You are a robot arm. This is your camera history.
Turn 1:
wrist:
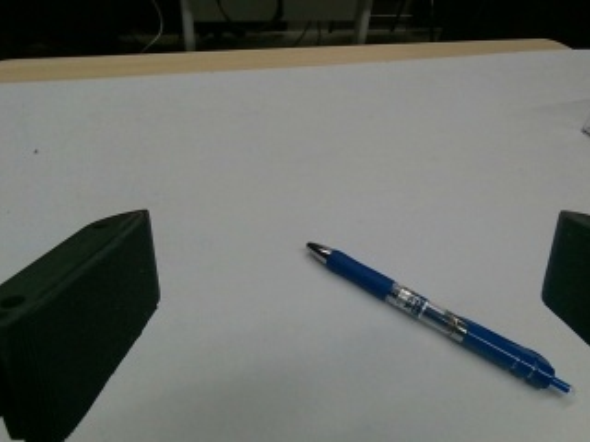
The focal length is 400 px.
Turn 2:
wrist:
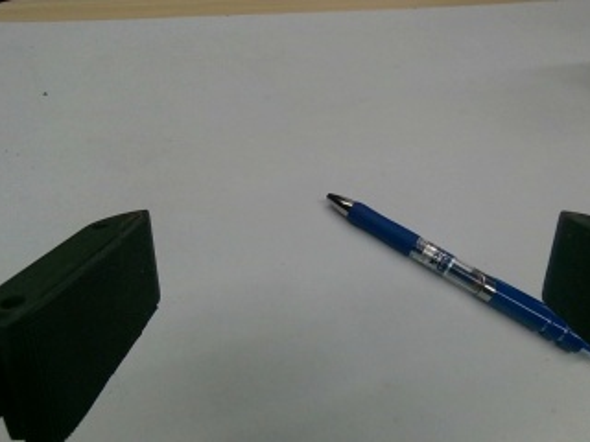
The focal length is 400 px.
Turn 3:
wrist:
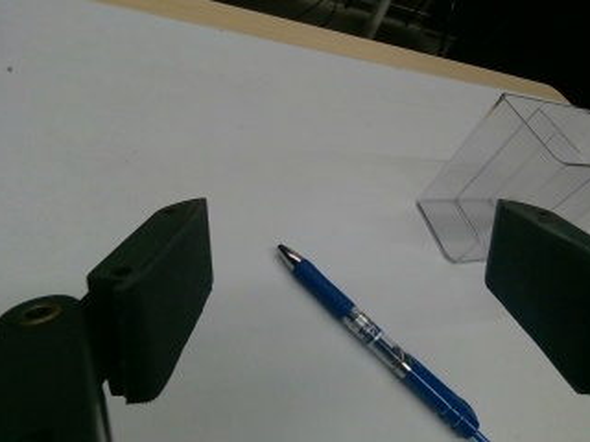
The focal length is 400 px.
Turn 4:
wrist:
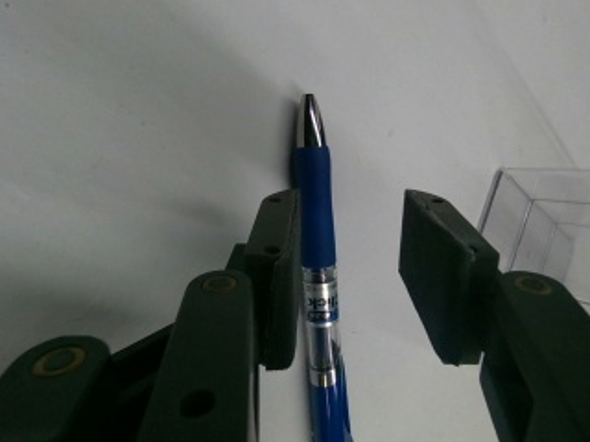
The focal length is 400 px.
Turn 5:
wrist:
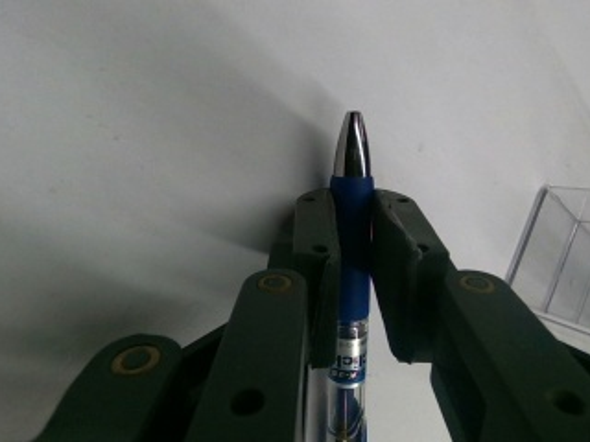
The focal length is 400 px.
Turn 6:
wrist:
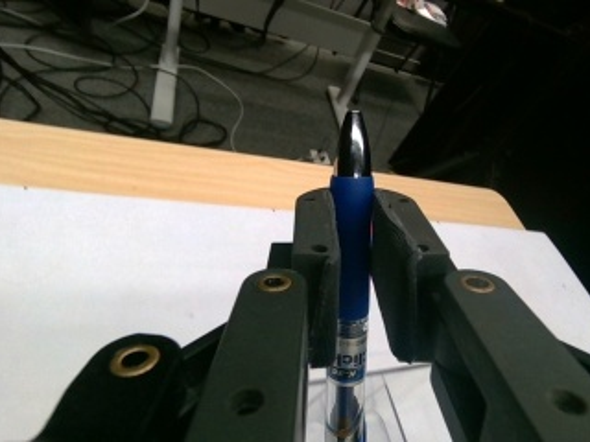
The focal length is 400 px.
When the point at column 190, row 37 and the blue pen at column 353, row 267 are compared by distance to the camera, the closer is the blue pen at column 353, row 267.
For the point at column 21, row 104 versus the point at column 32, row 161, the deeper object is the point at column 21, row 104.
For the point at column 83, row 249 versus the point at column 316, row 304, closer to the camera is the point at column 316, row 304.
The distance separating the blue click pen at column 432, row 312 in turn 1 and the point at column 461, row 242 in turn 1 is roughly 7 centimeters.
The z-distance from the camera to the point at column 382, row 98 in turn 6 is 196 centimeters.
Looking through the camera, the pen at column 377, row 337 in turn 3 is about 21 centimeters away.
